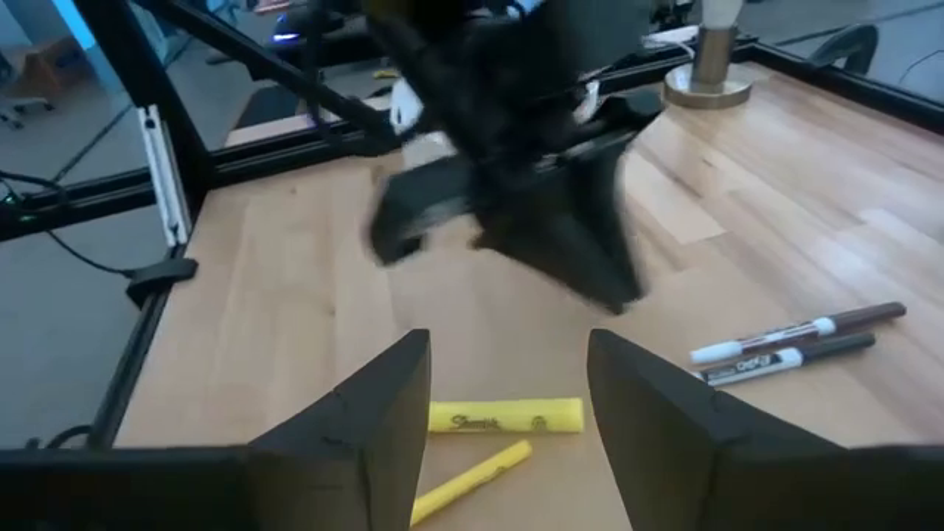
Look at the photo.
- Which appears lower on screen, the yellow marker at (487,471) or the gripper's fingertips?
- the yellow marker at (487,471)
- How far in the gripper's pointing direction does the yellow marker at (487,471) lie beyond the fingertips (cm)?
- 10.5 cm
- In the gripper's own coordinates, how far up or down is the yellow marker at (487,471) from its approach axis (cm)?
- 13.4 cm down
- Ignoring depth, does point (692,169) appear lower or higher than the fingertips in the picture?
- higher
